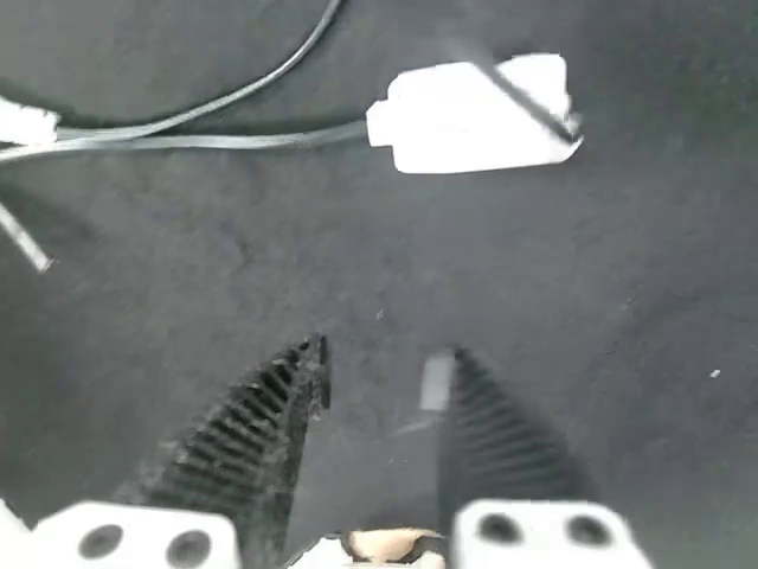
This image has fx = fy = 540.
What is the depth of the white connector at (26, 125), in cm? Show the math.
Actual size ≈ 1.3 cm
Opposite edges: (23, 144), (30, 107)
Size in pixels = √((30 - 23)² + (144 - 107)²) = 38 px
Distance from the camera = focal length · actual size / size in pixels = 540 · 1.3 / 38 = 18.5 cm
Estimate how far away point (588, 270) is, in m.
0.200
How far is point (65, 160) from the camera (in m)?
0.188
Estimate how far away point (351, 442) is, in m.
0.247
